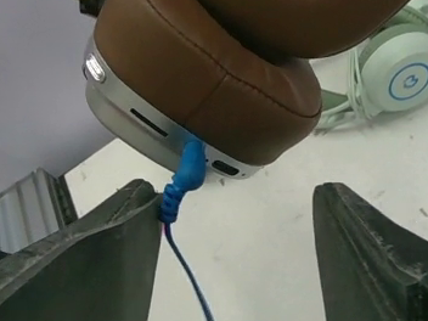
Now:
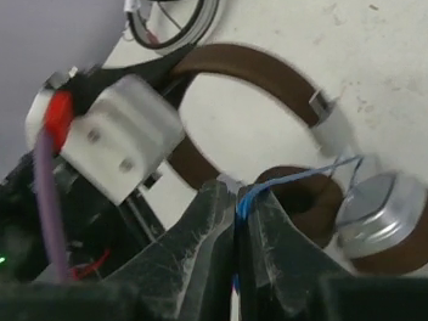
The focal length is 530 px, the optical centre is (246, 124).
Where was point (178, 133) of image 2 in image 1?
moved
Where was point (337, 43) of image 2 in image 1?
hidden
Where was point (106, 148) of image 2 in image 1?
moved
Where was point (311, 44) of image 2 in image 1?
hidden
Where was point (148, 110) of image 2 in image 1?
moved
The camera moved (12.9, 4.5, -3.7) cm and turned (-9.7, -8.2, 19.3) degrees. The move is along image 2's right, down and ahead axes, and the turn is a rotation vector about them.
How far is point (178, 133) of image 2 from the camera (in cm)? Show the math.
Match in image 1: it moved, so can't triangulate
Depth ~ 26.7 cm
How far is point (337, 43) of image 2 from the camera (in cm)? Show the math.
Match in image 1: hidden, so can't triangulate
Depth ~ 56.4 cm
